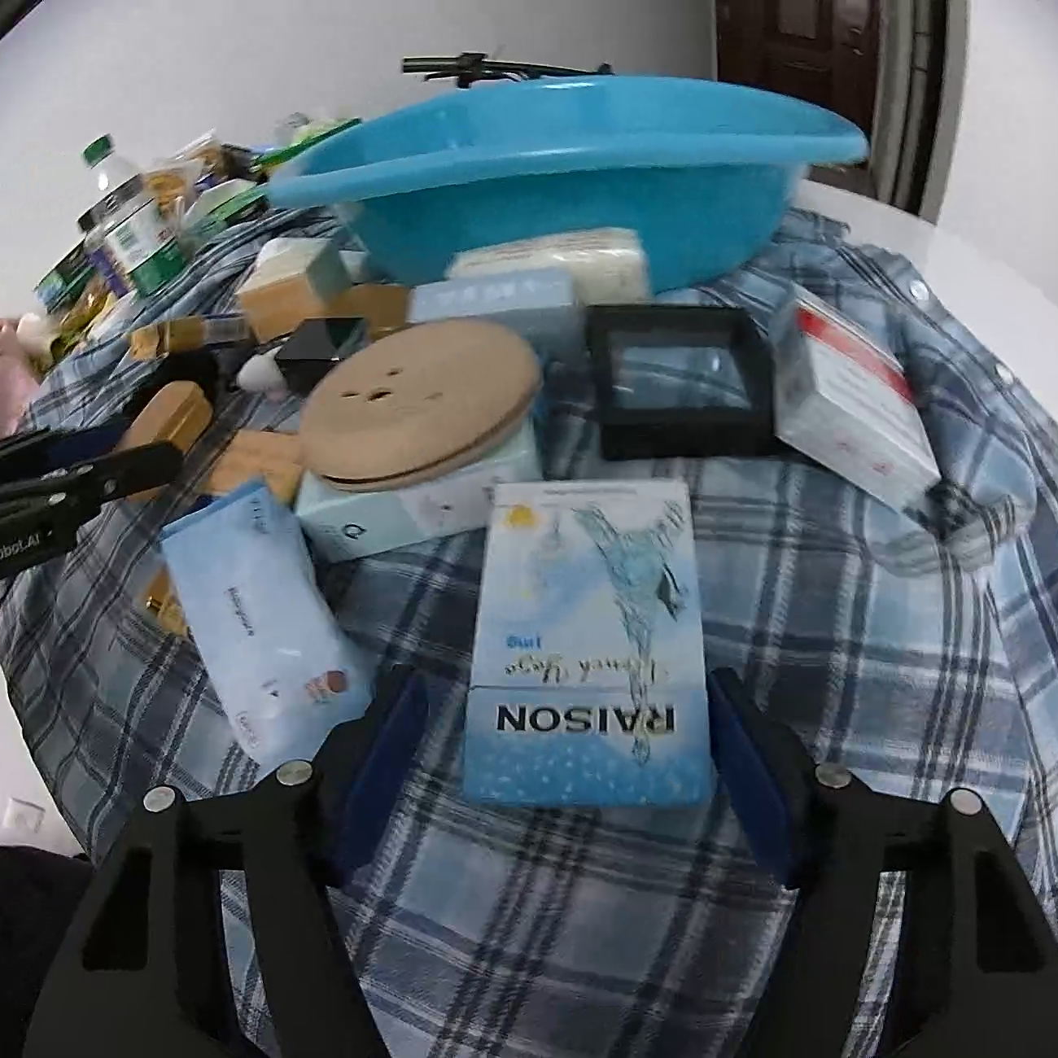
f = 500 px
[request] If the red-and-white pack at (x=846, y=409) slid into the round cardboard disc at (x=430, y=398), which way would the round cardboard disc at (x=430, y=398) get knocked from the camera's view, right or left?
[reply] Left
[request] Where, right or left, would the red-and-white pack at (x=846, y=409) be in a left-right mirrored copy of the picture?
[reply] Left
